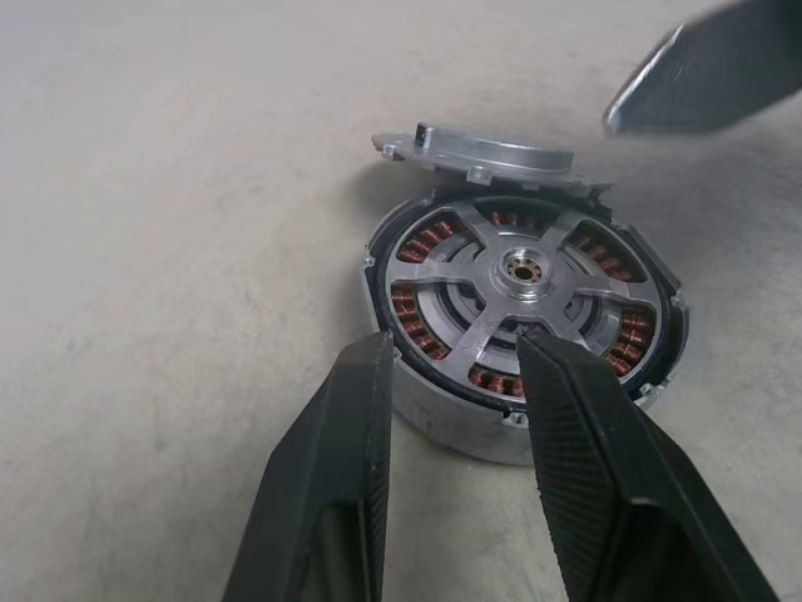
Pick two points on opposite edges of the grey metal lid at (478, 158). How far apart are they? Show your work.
Real size ≈ 5.9 cm
Edge pixels: (372, 139), (570, 175)
Apparent size = √((570 - 372)² + (175 - 139)²) = 201 px
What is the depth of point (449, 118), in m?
0.192
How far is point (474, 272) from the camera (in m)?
0.136
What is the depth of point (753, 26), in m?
0.103
